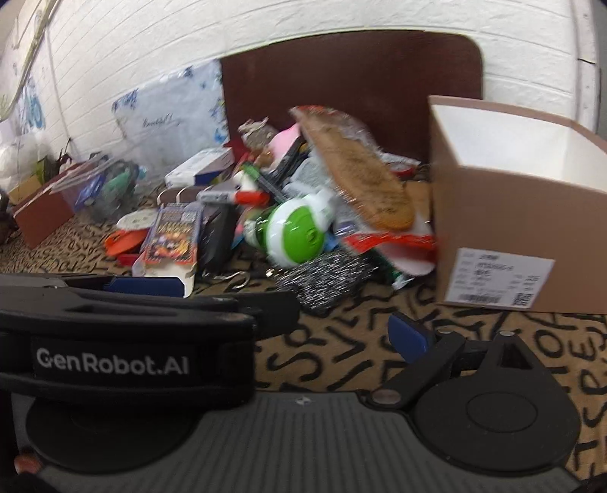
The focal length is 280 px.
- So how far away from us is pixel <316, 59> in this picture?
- 396 mm.
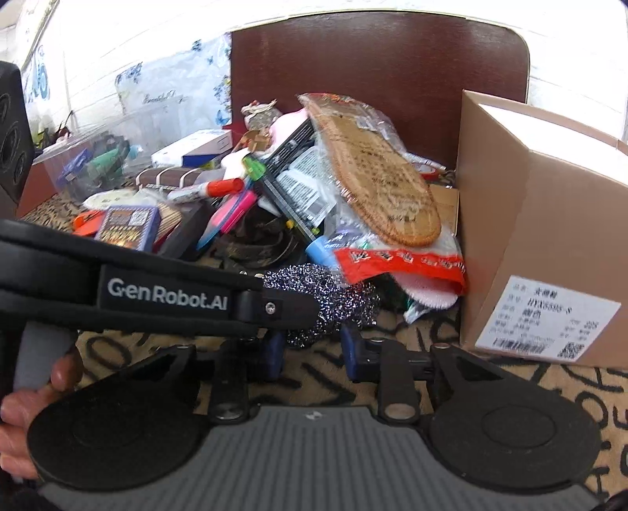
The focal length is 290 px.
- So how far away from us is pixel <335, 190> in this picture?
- 242 mm.
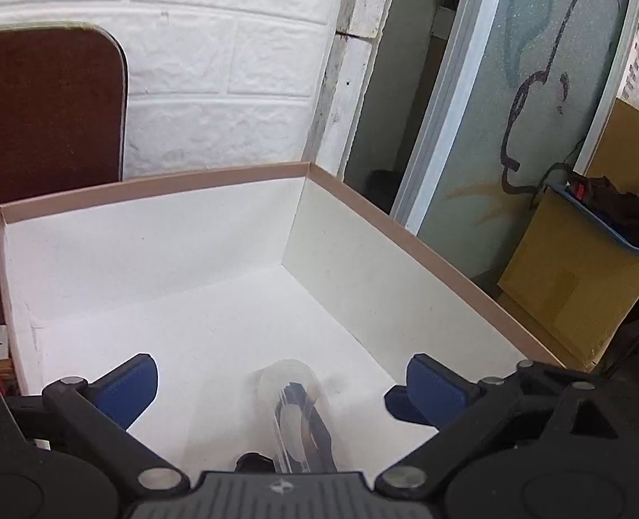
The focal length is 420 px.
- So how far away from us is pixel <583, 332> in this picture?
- 761 mm.
